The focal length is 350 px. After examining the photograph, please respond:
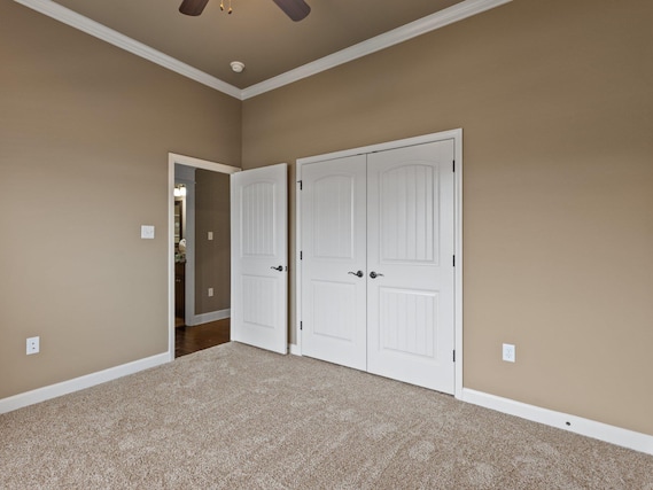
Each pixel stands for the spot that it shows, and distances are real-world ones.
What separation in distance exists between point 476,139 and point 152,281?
300cm

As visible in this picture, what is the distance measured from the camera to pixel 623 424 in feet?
7.02

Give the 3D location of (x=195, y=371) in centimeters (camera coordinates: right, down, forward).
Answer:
(-118, 114, 313)

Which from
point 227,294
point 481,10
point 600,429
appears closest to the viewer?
point 600,429

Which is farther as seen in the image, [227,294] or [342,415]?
[227,294]

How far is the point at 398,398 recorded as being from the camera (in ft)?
8.74

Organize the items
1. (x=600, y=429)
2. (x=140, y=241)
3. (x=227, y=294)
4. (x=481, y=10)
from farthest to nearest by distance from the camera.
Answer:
(x=227, y=294) → (x=140, y=241) → (x=481, y=10) → (x=600, y=429)

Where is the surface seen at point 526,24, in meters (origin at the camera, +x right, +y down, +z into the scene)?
(1.34, -1.48, 2.44)

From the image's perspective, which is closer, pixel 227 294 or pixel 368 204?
pixel 368 204

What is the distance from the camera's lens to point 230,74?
3.62 meters

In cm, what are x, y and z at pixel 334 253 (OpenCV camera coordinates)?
(7, 8, 334)

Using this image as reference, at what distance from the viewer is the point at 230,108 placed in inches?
156

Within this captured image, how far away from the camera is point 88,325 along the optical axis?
2.80m

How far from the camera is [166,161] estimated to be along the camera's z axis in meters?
3.32

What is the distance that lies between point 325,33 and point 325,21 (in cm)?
17

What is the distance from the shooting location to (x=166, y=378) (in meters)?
2.97

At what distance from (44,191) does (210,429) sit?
210 centimetres

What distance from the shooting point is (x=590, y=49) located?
223cm

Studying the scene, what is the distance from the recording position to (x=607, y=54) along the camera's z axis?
2.18 m

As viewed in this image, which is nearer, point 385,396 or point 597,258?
point 597,258

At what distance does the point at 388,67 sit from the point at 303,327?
2534 millimetres

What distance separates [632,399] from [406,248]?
1616 millimetres

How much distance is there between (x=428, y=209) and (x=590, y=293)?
1147 mm
